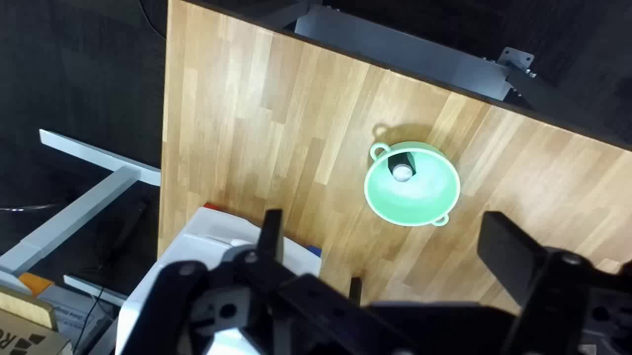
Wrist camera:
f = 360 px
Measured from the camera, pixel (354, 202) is 70.6 cm away.
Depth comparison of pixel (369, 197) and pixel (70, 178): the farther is pixel (70, 178).
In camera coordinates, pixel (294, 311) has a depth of 8.7 cm.
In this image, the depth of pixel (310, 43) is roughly 56.2 cm.
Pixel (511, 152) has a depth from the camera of 58.9 cm.
